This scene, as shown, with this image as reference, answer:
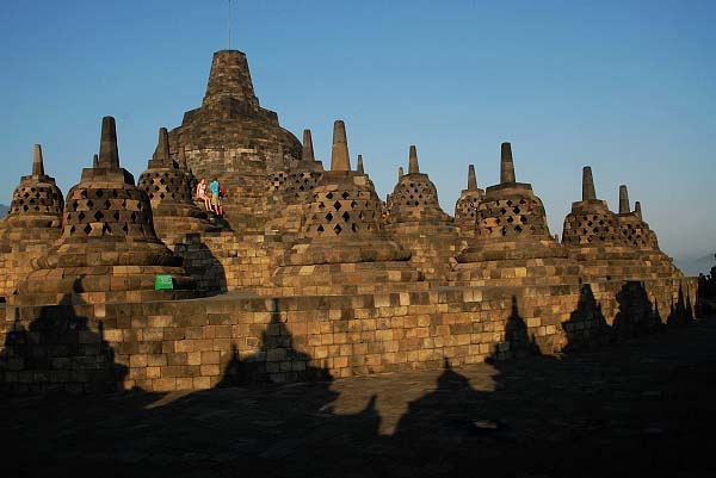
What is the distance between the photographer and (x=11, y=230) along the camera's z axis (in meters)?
20.7

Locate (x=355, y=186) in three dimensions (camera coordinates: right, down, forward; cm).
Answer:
(-6, -113, 1293)

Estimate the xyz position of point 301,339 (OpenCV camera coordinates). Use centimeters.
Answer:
(-96, 170, 1018)

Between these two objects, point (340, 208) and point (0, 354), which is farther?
point (340, 208)

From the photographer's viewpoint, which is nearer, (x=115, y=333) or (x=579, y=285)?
(x=115, y=333)

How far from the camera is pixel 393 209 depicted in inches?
974

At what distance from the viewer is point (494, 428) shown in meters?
6.94

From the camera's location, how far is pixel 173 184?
825 inches

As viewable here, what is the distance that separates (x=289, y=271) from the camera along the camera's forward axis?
1241cm

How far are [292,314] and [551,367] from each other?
483cm

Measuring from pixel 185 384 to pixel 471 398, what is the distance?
14.8ft

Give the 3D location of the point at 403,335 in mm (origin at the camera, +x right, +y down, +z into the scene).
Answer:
(835, 1757, 10891)

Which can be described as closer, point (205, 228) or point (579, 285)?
point (579, 285)

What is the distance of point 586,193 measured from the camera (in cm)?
2023

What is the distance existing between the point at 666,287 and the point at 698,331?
1.53m

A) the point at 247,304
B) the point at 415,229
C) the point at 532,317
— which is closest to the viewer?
the point at 247,304

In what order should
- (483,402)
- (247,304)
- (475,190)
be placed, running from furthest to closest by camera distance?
(475,190)
(247,304)
(483,402)

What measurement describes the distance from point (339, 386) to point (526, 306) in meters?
4.61

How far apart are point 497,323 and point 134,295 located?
6868 millimetres

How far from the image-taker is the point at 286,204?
23.5m

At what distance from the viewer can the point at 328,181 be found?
13.0 metres

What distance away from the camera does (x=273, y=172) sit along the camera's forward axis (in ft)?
86.6

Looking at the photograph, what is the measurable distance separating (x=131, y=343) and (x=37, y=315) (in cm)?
151
